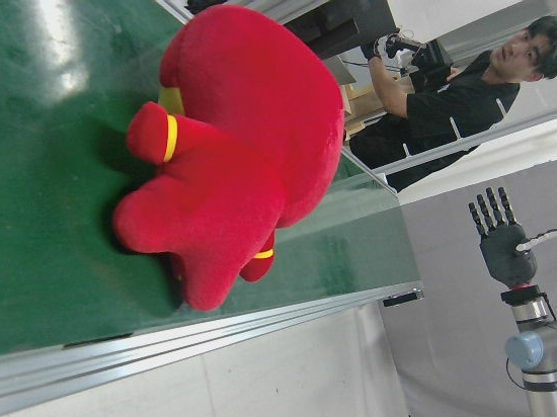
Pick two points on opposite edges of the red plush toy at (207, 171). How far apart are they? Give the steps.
Physical span ≈ 14.4 cm
Endpoints: (148, 252), (303, 43)
Span in the image = sqrt((303 - 148)^2 + (252 - 43)^2) = 260 px
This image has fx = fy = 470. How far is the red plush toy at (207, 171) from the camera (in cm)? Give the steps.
Depth = focal length * physical span / span in the image = 470 * 14.4 / 260 = 26.0 cm
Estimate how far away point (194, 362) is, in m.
0.628
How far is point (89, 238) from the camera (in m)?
0.228
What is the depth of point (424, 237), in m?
1.621
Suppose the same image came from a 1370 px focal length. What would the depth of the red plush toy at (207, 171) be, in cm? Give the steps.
Depth = focal length * physical span / span in the image = 1370 * 14.4 / 260 = 75.9 cm
